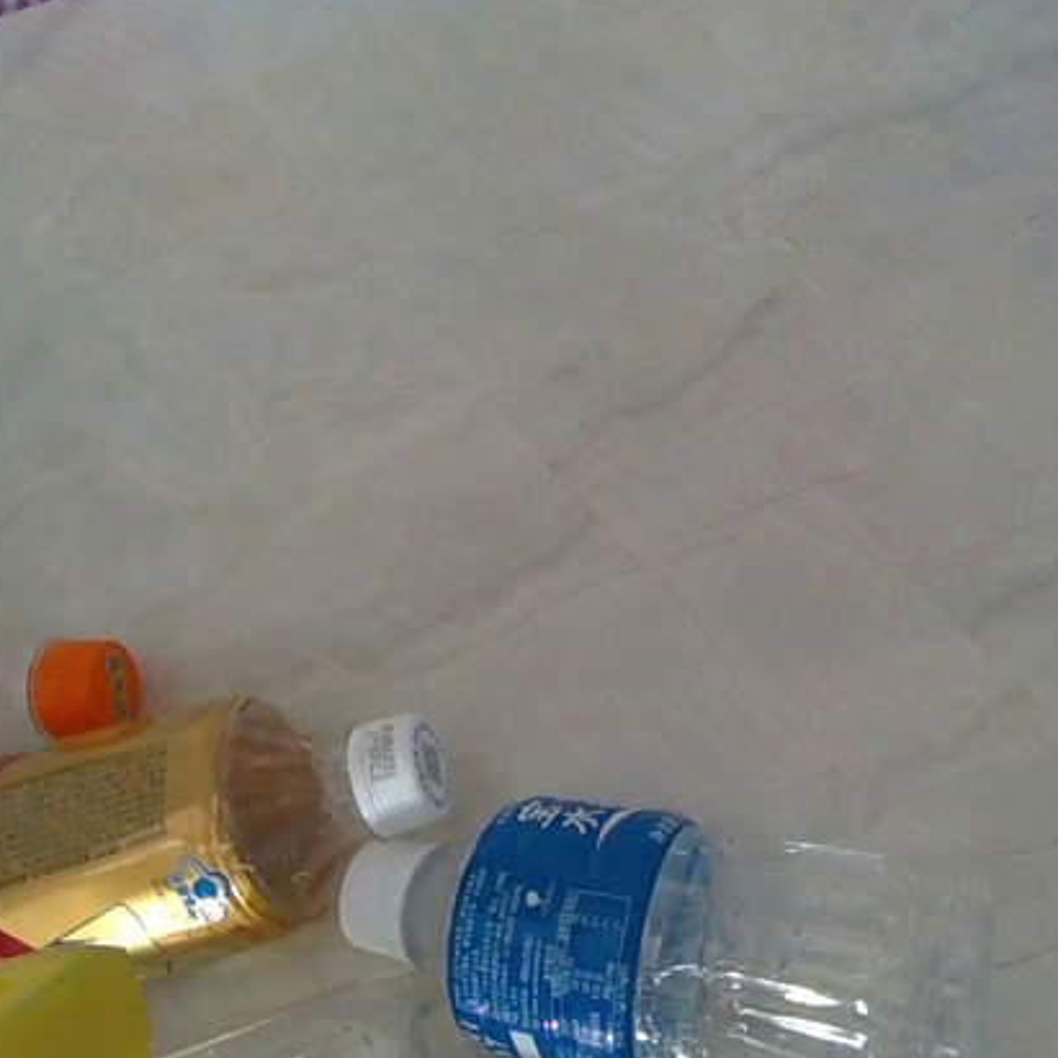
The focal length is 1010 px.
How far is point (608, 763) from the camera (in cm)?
29.4
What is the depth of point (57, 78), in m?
0.428
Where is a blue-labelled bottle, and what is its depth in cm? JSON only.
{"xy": [621, 953], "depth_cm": 21.7}
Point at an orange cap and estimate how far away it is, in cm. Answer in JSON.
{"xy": [83, 678], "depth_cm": 30.1}
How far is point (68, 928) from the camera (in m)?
0.246
